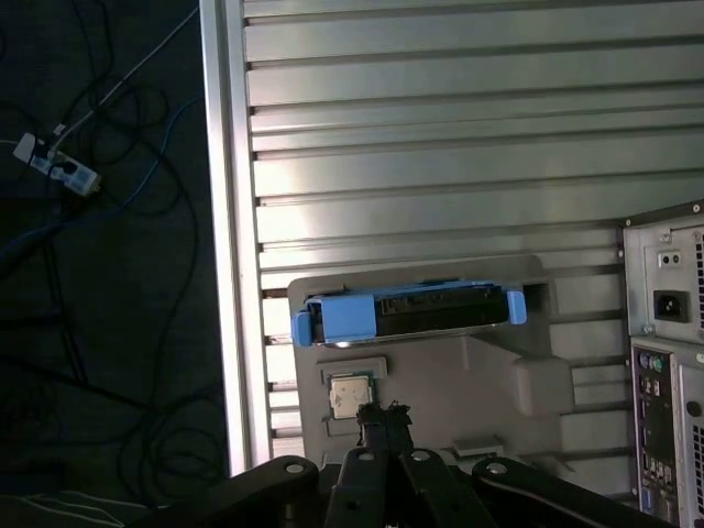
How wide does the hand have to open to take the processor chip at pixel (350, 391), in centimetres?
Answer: 3.4 cm
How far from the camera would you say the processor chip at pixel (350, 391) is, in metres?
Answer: 0.350 m
